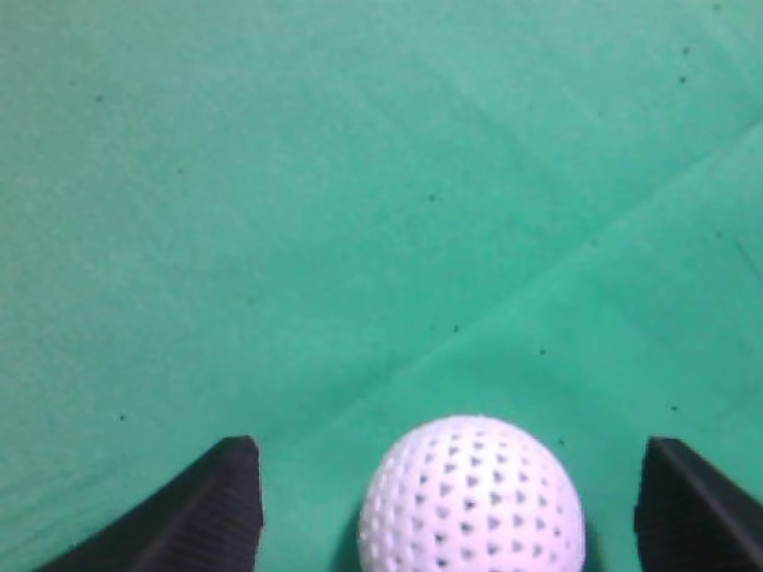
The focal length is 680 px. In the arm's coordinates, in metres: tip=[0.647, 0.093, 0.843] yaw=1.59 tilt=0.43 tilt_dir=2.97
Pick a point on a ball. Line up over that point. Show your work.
Ball: at (471, 536)
Spot straight below the gripper: (456, 489)
Gap right in the picture ≈ 0.001 m
Gap up in the picture ≈ -0.004 m
Picture right, in the arm's axes = (cos(yaw), sin(yaw)) = (cos(1.59), sin(1.59)) = (-0.019, 1.000)
Picture up, in the arm's axes = (-sin(yaw), cos(yaw)) = (-1.000, -0.019)
Move = gap right × picture right + gap up × picture up = 0.001 × (-0.019, 1.000) + (-0.004) × (-1.000, -0.019) = (0.004, 0.001) m
Target = tip + move = (0.647, 0.093) + (0.004, 0.001) = (0.651, 0.094) m
Length of the move = √(0.004² + 0.001²) = 0.004 m
Lined up before the move (within 0.02 m)? 0.004 < 0.02, so yes
